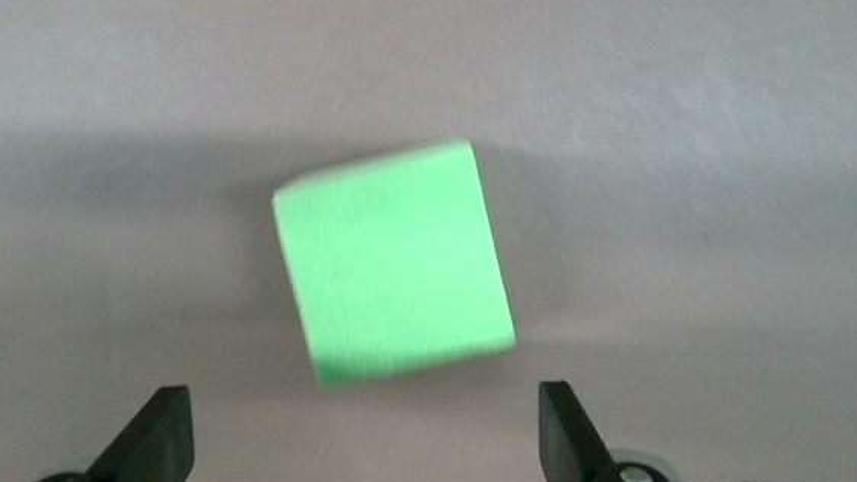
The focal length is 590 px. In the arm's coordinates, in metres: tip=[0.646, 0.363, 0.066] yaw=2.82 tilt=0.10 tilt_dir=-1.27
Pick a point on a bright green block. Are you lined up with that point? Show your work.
Bright green block: pixel (388, 243)
Going straight down, the gripper lands at: (376, 359)
Gap right in the picture ≈ 0.004 m
Gap up in the picture ≈ 0.037 m
Picture right, in the arm's axes = (cos(yaw), sin(yaw)) = (cos(2.82), sin(2.82)) = (-0.949, 0.316)
Picture up, in the arm's axes = (-sin(yaw), cos(yaw)) = (-0.316, -0.949)
Move = gap right × picture right + gap up × picture up = 0.004 × (-0.949, 0.316) + 0.037 × (-0.316, -0.949) = (-0.015, -0.034) m
New position = tip + move = (0.646, 0.363) + (-0.015, -0.034) = (0.631, 0.329) m
Length of the move = √((-0.015)² + (-0.034)²) = 0.037 m
Lined up (within 0.02 m)? 0.037 ≥ 0.02, so no
